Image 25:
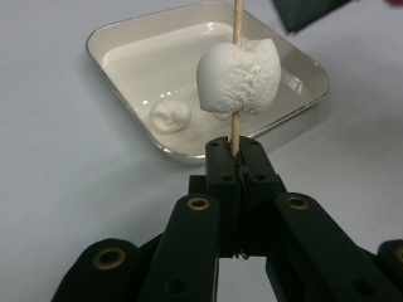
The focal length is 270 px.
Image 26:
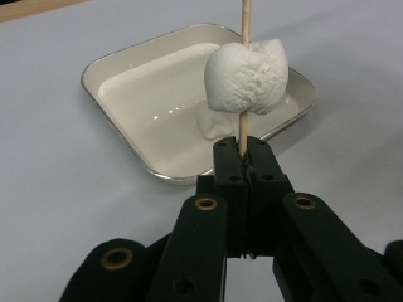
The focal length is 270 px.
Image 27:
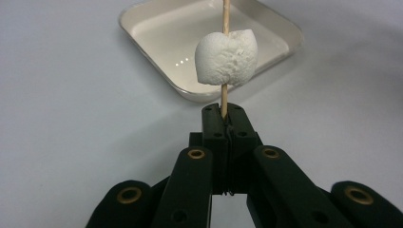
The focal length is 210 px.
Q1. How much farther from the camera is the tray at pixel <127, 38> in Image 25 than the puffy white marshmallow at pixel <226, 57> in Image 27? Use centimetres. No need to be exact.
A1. 14cm

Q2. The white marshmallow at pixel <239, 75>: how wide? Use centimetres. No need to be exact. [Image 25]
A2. around 2cm

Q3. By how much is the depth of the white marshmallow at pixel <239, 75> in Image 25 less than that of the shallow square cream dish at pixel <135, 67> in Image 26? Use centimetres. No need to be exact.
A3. 16cm

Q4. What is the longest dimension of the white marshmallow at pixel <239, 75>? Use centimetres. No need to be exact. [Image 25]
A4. around 3cm

